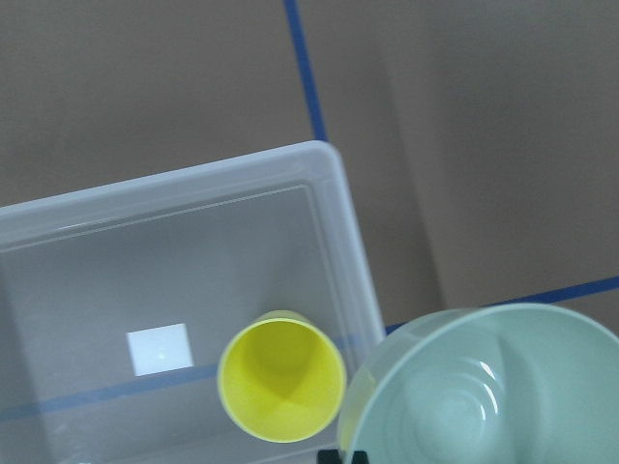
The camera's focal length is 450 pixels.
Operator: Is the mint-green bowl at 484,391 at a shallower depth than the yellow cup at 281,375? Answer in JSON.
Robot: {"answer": true}
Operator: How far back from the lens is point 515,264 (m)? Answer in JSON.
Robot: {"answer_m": 0.383}
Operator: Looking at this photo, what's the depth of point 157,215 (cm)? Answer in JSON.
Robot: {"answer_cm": 36.5}
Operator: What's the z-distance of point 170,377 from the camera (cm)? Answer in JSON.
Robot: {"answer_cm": 37.0}
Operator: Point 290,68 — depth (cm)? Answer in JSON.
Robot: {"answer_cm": 36.8}
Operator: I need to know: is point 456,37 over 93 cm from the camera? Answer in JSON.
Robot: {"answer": false}
